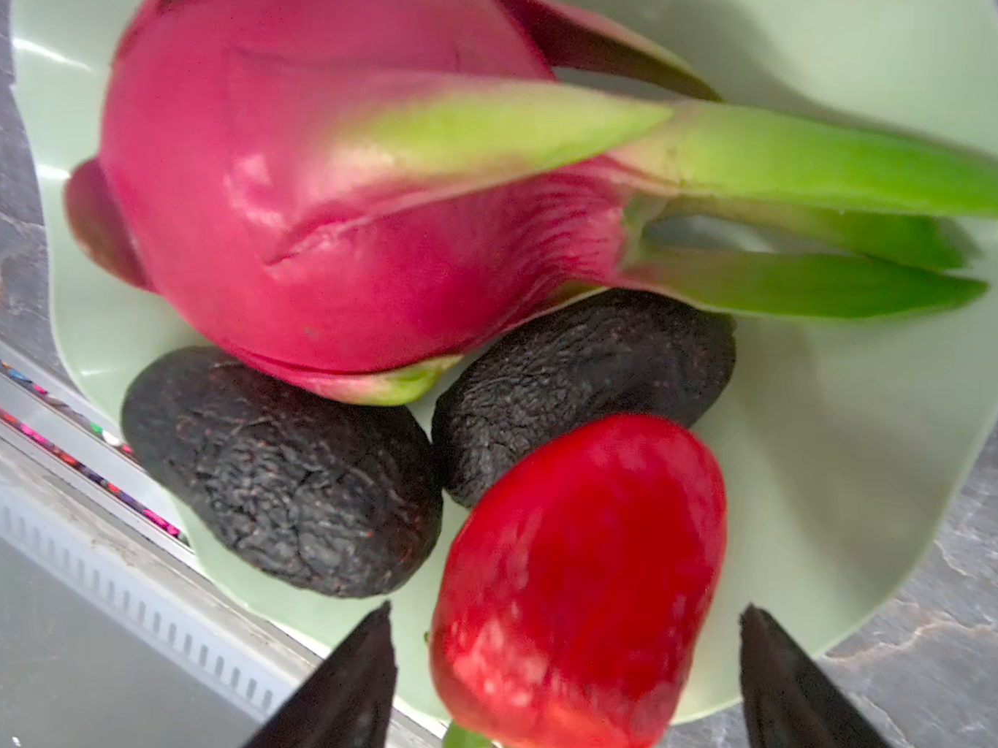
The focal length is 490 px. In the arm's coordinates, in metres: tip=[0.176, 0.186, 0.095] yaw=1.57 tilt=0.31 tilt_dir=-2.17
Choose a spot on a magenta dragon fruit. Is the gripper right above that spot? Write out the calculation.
Magenta dragon fruit: at (326, 186)
Spot straight below the gripper: (559, 639)
Offset right in the image ≈ -0.034 m
Offset up in the image ≈ 0.077 m
Image right, in the arm's axes = (cos(yaw), sin(yaw)) = (cos(1.57), sin(1.57)) = (0.001, 1.000)
Image up, in the arm's axes = (-sin(yaw), cos(yaw)) = (-1.000, 0.001)
Move = offset right × image right + offset up × image up = -0.034 × (0.001, 1.000) + 0.077 × (-1.000, 0.001) = (-0.077, -0.034) m
Goal = tip + move = (0.176, 0.186) + (-0.077, -0.034) = (0.099, 0.152) m
Length of the move = √((-0.077)² + (-0.034)²) = 0.084 m
Lined up (within 0.02 m)? 0.084 ≥ 0.02, so no
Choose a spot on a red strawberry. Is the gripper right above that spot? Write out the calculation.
Red strawberry: at (579, 581)
Spot straight below the gripper: (559, 639)
Offset right in the image ≈ 0.005 m
Offset up in the image ≈ 0.017 m
Image right, in the arm's axes = (cos(yaw), sin(yaw)) = (cos(1.57), sin(1.57)) = (0.001, 1.000)
Image up, in the arm's axes = (-sin(yaw), cos(yaw)) = (-1.000, 0.001)
Move = offset right × image right + offset up × image up = 0.005 × (0.001, 1.000) + 0.017 × (-1.000, 0.001) = (-0.017, 0.005) m
Goal = tip + move = (0.176, 0.186) + (-0.017, 0.005) = (0.159, 0.191) m
Length of the move = √((-0.017)² + 0.005²) = 0.018 m
Lined up (within 0.02 m)? 0.018 < 0.02, so yes
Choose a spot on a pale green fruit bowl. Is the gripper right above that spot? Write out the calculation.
Pale green fruit bowl: at (844, 466)
Spot straight below the gripper: (559, 639)
Offset right in the image ≈ 0.054 m
Offset up in the image ≈ 0.025 m
Image right, in the arm's axes = (cos(yaw), sin(yaw)) = (cos(1.57), sin(1.57)) = (0.001, 1.000)
Image up, in the arm's axes = (-sin(yaw), cos(yaw)) = (-1.000, 0.001)
Move = offset right × image right + offset up × image up = 0.054 × (0.001, 1.000) + 0.025 × (-1.000, 0.001) = (-0.025, 0.054) m
Goal = tip + move = (0.176, 0.186) + (-0.025, 0.054) = (0.151, 0.240) m
Length of the move = √((-0.025)² + 0.054²) = 0.060 m
Lined up (within 0.02 m)? 0.060 ≥ 0.02, so no
